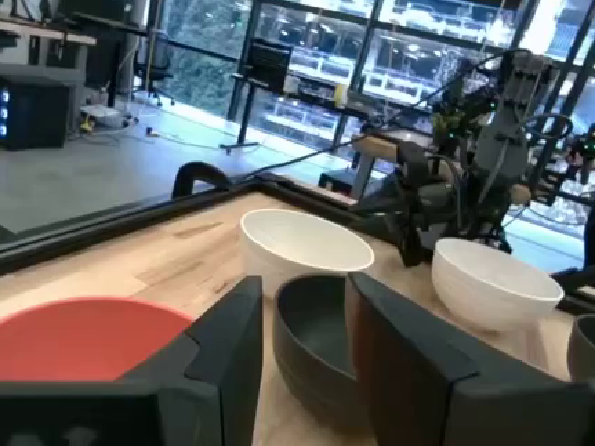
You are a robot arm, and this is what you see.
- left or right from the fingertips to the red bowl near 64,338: Left.
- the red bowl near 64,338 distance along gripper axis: 14 centimeters.
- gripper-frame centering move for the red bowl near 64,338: Left: 13 centimeters, then down: 11 centimeters.
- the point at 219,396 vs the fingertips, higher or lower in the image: Lower.
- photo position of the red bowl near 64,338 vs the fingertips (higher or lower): Lower.
